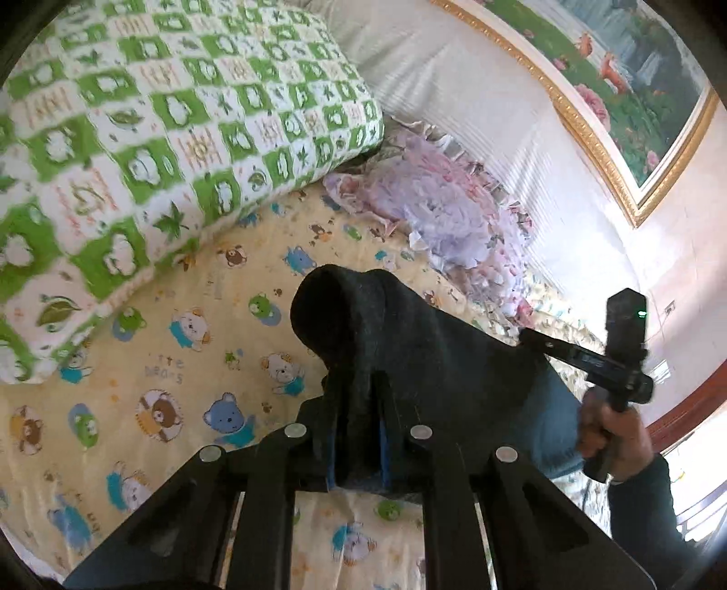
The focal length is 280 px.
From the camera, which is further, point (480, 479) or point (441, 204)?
point (441, 204)

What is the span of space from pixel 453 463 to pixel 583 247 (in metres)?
0.833

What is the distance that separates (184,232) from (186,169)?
4.4 centimetres

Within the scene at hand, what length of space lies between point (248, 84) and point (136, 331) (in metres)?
0.241

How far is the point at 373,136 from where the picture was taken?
40.4 cm

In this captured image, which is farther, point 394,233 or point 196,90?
point 394,233

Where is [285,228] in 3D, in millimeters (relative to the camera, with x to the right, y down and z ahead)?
(-77, -83, 287)

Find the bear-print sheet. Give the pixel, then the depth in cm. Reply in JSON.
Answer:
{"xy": [191, 354], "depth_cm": 16.1}

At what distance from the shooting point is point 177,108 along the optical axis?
13.1cm

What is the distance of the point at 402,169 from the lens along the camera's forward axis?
408 mm

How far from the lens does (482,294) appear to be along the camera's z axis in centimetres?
44.0

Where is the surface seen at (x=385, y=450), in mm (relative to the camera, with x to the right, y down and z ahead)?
(8, 41, 71)

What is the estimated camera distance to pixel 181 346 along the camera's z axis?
0.523 feet

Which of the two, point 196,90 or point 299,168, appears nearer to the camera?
point 196,90

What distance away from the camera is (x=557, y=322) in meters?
0.629

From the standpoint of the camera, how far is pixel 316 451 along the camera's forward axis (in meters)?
0.070

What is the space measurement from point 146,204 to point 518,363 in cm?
31.7

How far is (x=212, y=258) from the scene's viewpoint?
0.712 feet
